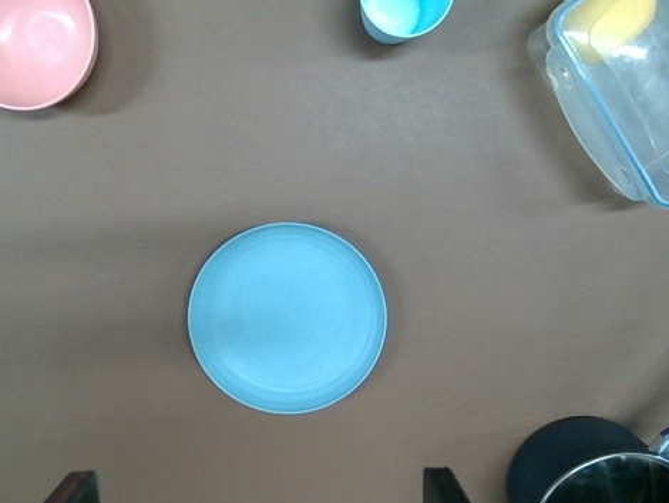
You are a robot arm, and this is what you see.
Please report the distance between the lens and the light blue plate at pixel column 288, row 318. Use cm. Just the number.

56.9

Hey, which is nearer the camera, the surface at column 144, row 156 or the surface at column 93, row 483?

surface at column 93, row 483

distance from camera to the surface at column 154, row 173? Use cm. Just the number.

54.2

